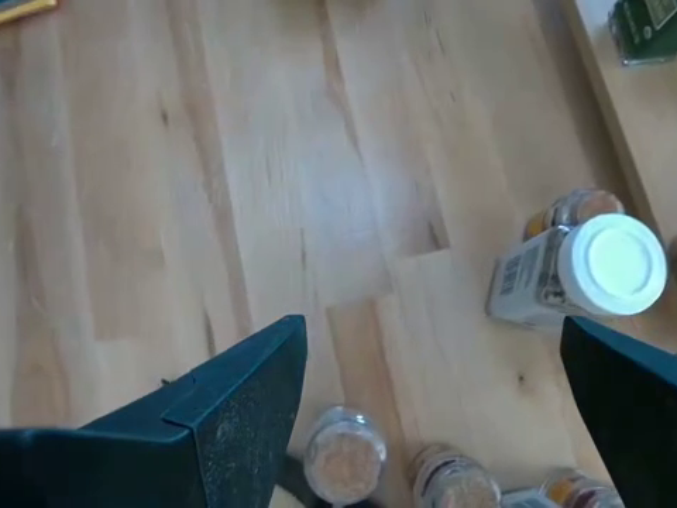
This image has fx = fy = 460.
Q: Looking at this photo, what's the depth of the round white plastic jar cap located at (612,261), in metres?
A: roughly 0.193 metres
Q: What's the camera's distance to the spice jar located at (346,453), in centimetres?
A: roughly 20.9 centimetres
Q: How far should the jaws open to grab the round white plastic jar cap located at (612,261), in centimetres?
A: roughly 4.7 centimetres
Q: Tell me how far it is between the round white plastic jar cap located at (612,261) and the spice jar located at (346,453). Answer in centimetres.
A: roughly 14.6 centimetres
